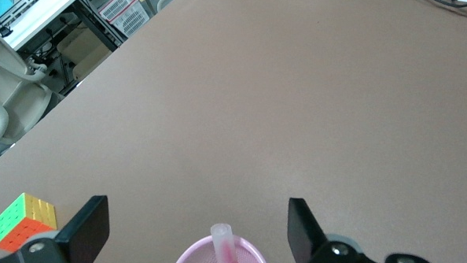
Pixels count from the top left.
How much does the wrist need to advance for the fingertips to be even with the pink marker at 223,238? 49 mm.
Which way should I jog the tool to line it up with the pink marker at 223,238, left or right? Right.
